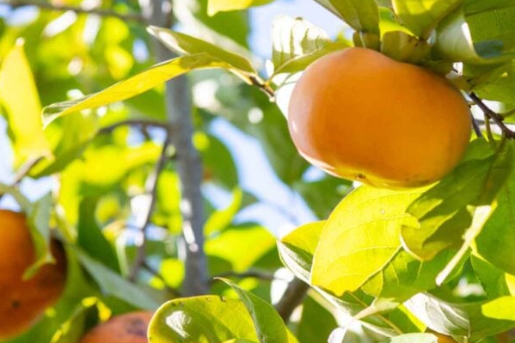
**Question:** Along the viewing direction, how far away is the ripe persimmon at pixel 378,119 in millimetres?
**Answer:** 645 mm

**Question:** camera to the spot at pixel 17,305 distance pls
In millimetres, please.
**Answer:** 996 mm

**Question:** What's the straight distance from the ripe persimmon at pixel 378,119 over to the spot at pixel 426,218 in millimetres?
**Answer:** 49 mm

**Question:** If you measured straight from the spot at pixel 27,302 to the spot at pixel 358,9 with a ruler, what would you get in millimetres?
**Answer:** 403 mm

